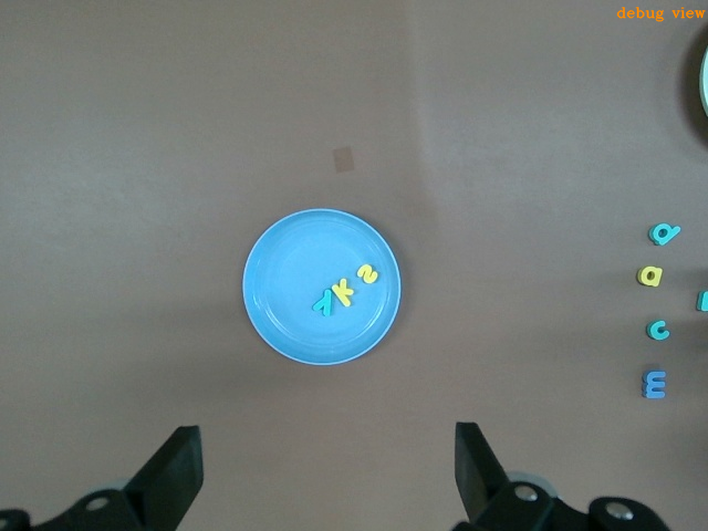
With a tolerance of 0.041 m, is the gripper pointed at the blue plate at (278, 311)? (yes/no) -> no
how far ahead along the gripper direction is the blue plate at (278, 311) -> 0.389 m or so.
